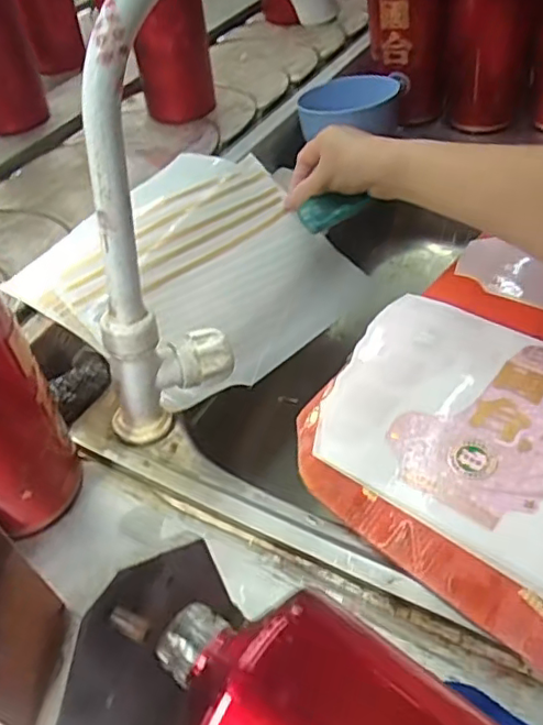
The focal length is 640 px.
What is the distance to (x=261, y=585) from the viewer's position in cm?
37.6

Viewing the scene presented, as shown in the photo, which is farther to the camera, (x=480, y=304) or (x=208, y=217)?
(x=208, y=217)

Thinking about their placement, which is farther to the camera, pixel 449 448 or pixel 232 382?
pixel 232 382

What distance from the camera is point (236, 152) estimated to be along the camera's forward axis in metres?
0.65

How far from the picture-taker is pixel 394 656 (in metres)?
0.23

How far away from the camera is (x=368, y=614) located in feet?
1.17

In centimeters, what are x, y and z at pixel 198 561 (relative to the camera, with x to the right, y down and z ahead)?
(-3.4, 9.2, 30.3)

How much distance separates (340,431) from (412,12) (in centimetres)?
44.6

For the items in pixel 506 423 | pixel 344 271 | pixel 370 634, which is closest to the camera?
pixel 370 634

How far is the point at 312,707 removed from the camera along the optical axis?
0.20m

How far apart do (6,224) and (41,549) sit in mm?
317

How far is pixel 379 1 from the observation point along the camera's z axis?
0.58 m

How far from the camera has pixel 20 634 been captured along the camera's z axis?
22.6 cm

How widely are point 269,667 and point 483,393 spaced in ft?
0.89

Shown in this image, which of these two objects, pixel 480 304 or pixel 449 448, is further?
pixel 480 304

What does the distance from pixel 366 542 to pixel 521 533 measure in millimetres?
86

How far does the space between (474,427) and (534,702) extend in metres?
0.15

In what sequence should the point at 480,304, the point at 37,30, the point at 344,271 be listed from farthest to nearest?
the point at 37,30, the point at 344,271, the point at 480,304

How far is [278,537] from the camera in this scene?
1.266 feet

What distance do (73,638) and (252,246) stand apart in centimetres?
39.6

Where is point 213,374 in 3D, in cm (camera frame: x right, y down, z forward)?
(-3.9, 0.8, 43.6)

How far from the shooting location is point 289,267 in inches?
23.10

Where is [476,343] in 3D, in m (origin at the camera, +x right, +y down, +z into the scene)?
(0.149, -0.014, 0.463)
